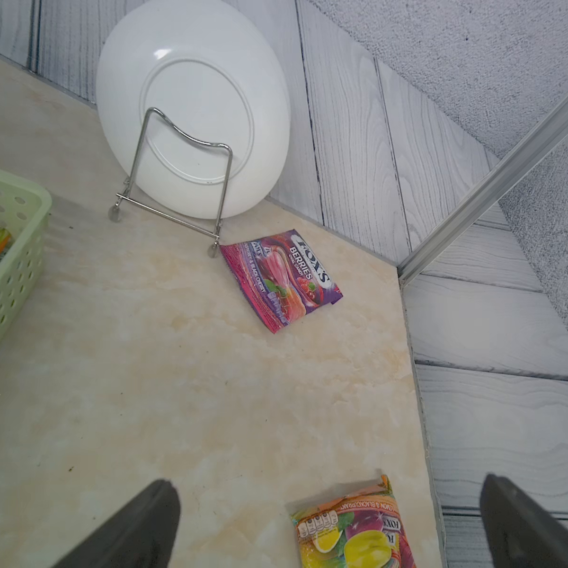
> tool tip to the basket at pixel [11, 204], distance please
338 millimetres
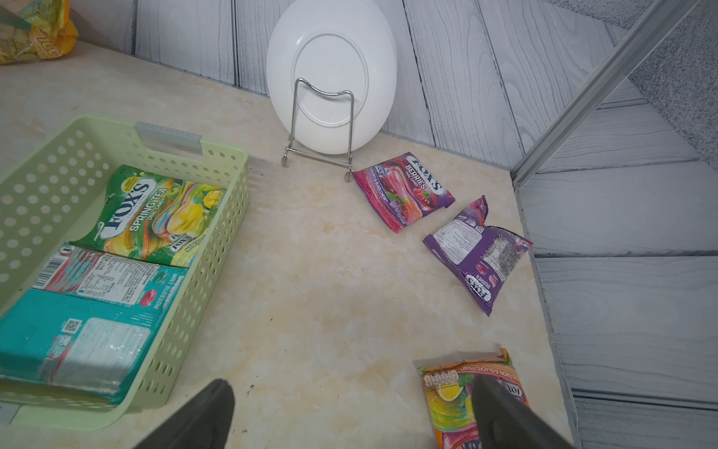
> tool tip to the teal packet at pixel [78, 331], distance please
305 millimetres
